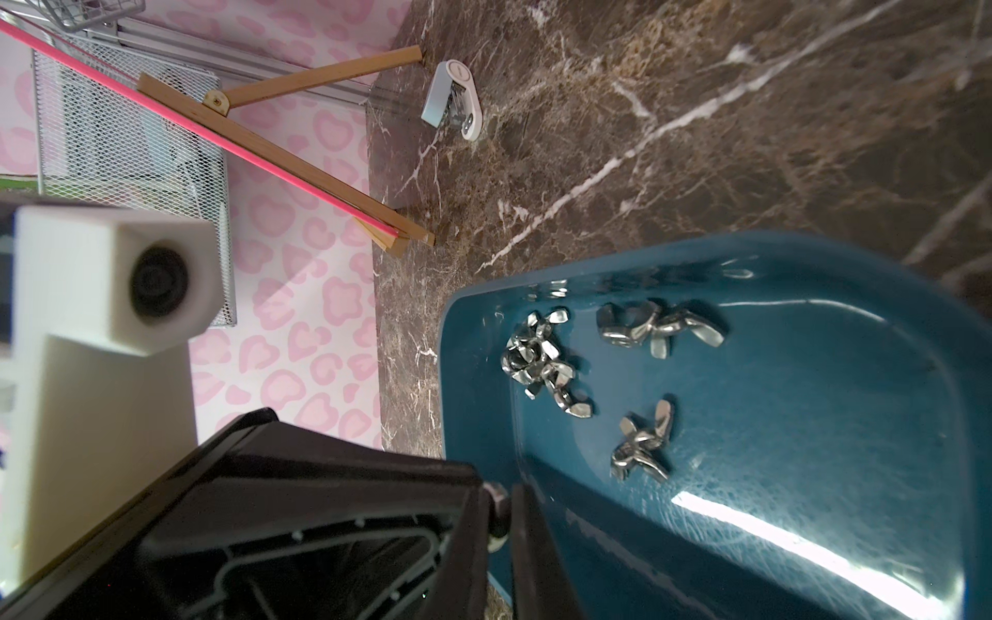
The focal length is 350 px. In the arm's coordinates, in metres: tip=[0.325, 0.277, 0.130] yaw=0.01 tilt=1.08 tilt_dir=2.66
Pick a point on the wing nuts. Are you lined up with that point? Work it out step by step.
Wing nuts: at (641, 448)
Going straight down, the gripper lands at: (717, 430)
Error right in the picture ≈ -0.034 m
Error up in the picture ≈ -0.018 m
Picture right, in the arm's axes = (cos(yaw), sin(yaw)) = (cos(0.01), sin(0.01)) = (1.000, 0.010)
Picture up, in the arm's axes = (-sin(yaw), cos(yaw)) = (-0.010, 1.000)
Move = error right × picture right + error up × picture up = -0.034 × (1.000, 0.010) + (-0.018) × (-0.010, 1.000) = (-0.034, -0.018) m
New position = tip + move = (0.325, 0.277) + (-0.034, -0.018) = (0.291, 0.259) m
Length of the move = √((-0.034)² + (-0.018)²) = 0.038 m
Lined up (within 0.02 m)? 0.038 ≥ 0.02, so no
